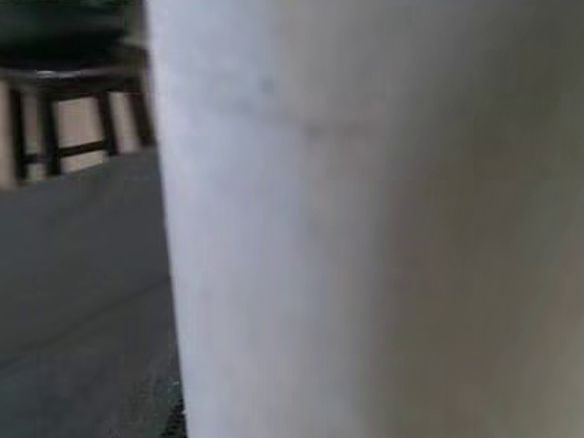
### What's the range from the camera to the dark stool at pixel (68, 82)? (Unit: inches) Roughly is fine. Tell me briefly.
About 31 inches from the camera.

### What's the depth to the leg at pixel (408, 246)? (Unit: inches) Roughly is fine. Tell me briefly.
Somewhere near 2 inches.

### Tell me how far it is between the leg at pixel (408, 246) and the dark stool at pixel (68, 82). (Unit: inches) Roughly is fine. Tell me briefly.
About 33 inches.

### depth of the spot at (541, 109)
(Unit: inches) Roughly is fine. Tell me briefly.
2 inches from the camera.

